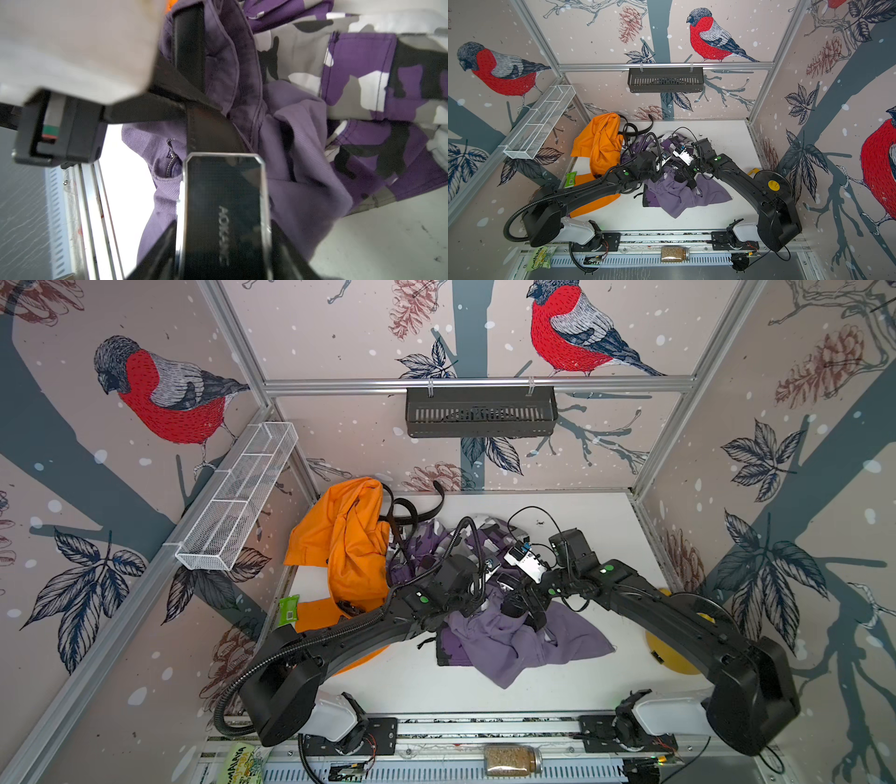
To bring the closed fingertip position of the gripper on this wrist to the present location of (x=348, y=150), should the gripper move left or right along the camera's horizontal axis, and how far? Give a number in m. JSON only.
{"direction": "right", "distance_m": 0.142}

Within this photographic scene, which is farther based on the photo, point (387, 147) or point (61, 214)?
point (61, 214)

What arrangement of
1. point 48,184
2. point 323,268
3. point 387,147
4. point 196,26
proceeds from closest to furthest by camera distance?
point 196,26
point 387,147
point 323,268
point 48,184

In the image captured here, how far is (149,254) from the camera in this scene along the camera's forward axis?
68mm

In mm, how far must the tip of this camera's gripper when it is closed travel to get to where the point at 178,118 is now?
72

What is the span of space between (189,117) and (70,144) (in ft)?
0.199

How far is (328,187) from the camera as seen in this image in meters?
0.133

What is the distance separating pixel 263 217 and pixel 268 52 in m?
0.207

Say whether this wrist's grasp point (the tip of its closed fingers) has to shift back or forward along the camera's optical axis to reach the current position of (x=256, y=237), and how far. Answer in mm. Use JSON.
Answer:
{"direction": "back", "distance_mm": 26}

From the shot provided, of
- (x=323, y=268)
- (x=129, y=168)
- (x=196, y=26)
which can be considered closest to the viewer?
(x=196, y=26)

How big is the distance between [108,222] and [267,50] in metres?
0.382

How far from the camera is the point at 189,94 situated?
0.360 feet

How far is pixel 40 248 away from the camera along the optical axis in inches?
11.92

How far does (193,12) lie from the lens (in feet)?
0.488

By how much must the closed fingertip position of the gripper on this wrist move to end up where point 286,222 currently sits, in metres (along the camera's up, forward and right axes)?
(-0.018, 0.042, 0.055)

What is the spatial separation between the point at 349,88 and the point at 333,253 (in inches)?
7.67

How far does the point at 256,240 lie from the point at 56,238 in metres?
0.431

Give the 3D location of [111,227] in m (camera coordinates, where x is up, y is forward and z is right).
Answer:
(-0.151, 0.286, -0.203)

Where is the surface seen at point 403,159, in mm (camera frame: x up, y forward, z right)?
(-22, 176, 203)

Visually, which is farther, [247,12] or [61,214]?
[61,214]

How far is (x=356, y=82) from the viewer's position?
0.632 ft

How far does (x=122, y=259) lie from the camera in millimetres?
262

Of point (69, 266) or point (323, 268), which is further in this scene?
point (69, 266)

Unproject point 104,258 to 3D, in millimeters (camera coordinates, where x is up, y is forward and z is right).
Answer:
(-193, 270, -204)

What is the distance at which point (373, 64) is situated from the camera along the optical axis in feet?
0.616

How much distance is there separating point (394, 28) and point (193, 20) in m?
0.233

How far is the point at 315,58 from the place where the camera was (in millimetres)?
207
